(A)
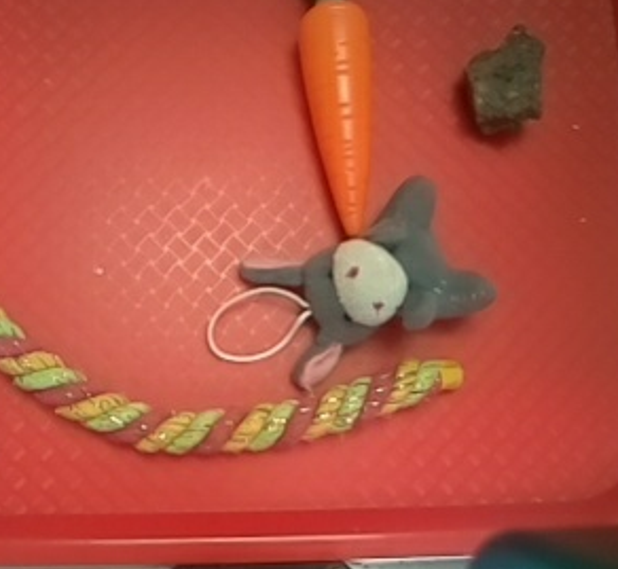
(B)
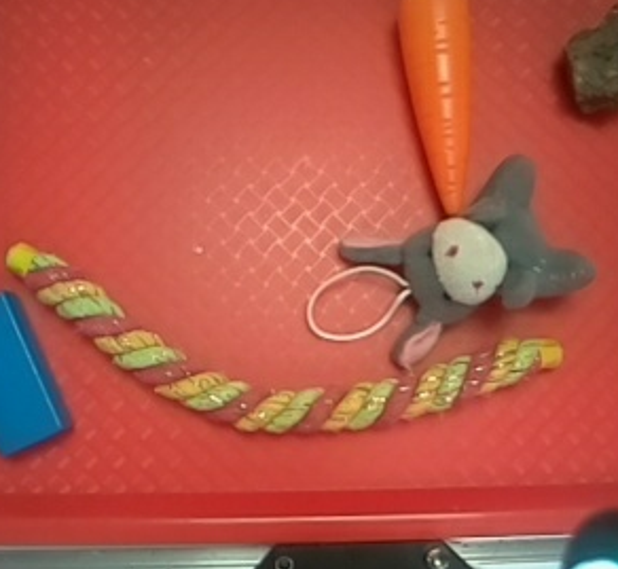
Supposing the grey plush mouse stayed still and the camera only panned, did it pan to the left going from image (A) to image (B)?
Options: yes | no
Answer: yes
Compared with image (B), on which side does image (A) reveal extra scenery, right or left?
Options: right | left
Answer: right
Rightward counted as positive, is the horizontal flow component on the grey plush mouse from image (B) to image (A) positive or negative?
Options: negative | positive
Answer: negative
